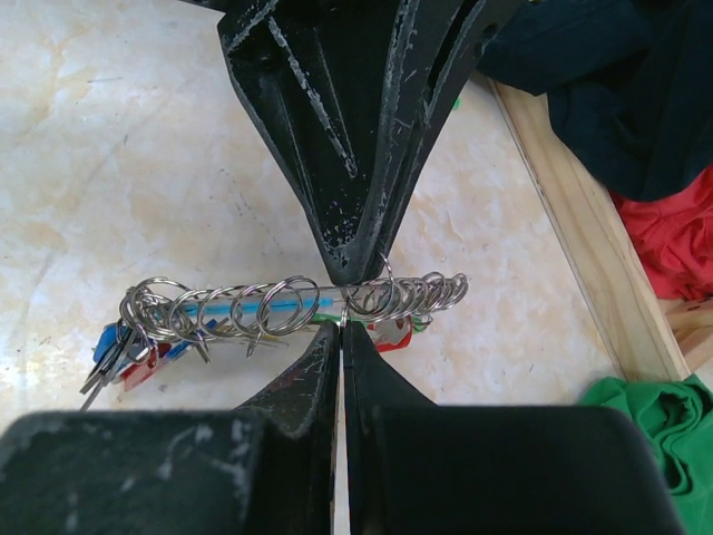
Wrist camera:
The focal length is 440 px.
<question>How far ahead of the fingertips, along the approach axis, is the green cloth at (672, 412)?</question>
<answer>~5 cm</answer>
<question>L/R offset to the green cloth at (672, 412) from the tips?</question>
<answer>right 25 cm</answer>
